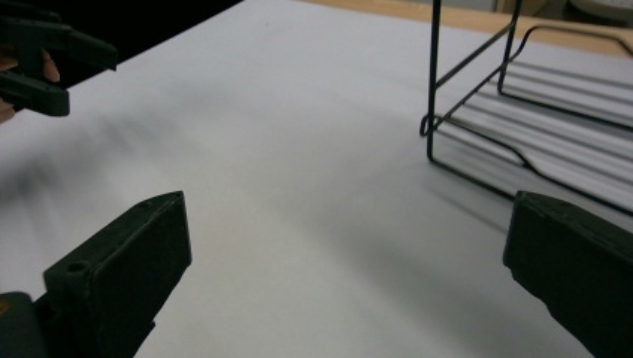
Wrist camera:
Operator: Which has the larger depth value, the surface at (139, 167) or the surface at (430, 18)? Tell me briefly.
Robot: Looks like the surface at (430, 18).
Operator: How far apart are the surface at (394, 99) and the surface at (430, 18) in real space, point to point? Tell me briefly.
Robot: About 19.5cm, straight-line.
Operator: Out of the surface at (394, 99) and the surface at (612, 237), which is closer in? Tell me briefly.
Robot: Closer: the surface at (612, 237)
Operator: Taking depth into account, what's the distance between the surface at (612, 237) and the surface at (55, 146)? Tell me briefly.
Robot: Around 48.9cm.
Operator: Tell me the distance between the camera and the surface at (385, 223). Tell me briefly.
Robot: 22.2cm, roughly.
Operator: Tell me which of the surface at (158, 166) and the surface at (55, 146) sits nearer to the lens. Answer in a sentence.
Robot: The surface at (158, 166) is closer.
Operator: Please compute the straight-line distance between the surface at (158, 166) and the surface at (385, 223). Answer in a sentence.
Robot: That's roughly 22.6cm.
